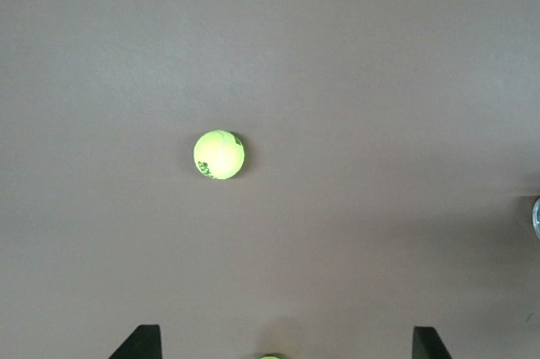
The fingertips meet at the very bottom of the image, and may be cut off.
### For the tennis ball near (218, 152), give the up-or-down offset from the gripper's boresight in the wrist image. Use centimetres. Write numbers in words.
up: eight centimetres

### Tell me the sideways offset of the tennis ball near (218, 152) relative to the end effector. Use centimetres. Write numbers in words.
left: twelve centimetres

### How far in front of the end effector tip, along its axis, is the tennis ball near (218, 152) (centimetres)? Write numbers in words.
forty-one centimetres

